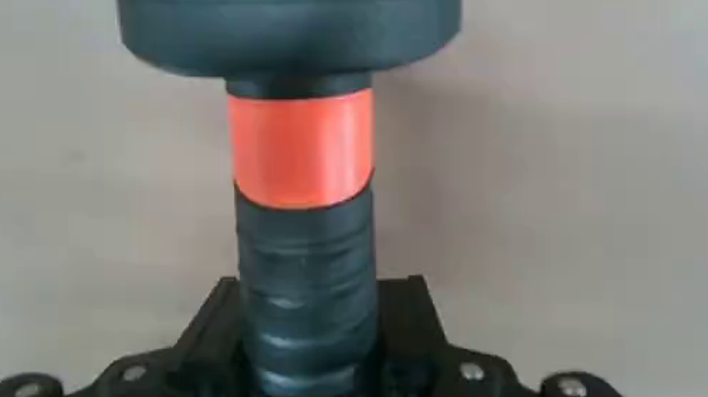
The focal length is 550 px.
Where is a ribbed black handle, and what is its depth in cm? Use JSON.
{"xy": [307, 260], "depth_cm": 9.8}
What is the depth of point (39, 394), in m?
0.090
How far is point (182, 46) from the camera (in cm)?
7.8
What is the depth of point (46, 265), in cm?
28.0
